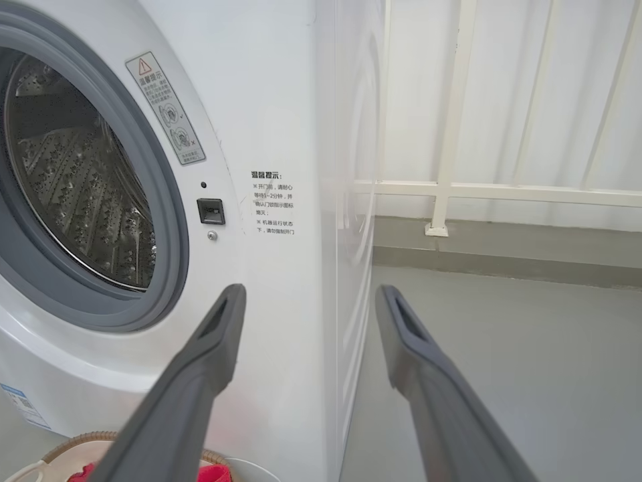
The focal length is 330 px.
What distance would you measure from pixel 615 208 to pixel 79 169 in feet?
4.647

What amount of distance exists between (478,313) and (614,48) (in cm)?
75.2

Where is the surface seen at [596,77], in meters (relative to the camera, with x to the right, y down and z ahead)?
(0.713, -0.424, 0.869)

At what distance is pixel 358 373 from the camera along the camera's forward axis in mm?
615

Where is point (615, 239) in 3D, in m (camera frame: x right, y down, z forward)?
(0.870, -0.005, 1.006)

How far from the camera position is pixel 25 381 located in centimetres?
45.2

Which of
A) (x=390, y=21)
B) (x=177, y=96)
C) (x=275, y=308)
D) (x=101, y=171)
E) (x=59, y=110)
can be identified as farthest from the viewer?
(x=390, y=21)

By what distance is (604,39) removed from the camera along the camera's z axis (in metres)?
0.829

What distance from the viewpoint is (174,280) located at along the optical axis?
11.86 inches

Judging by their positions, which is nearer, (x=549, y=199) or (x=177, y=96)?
(x=177, y=96)

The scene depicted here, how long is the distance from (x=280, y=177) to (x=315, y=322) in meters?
0.118

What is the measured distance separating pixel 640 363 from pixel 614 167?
0.568m

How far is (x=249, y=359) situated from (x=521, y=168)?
0.979 metres

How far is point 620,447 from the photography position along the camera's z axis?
1.702 feet

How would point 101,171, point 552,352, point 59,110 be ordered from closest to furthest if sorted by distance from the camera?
point 59,110, point 101,171, point 552,352

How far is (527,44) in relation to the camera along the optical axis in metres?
0.865

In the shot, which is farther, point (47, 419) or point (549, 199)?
point (549, 199)

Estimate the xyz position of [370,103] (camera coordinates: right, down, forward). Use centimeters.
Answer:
(5.9, -17.2, 41.3)

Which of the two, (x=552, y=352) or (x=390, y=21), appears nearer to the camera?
(x=552, y=352)

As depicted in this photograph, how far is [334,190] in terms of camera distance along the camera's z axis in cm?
24.6

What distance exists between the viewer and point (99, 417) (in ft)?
1.418

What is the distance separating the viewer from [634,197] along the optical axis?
3.012 ft

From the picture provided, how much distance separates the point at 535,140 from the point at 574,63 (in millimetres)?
204
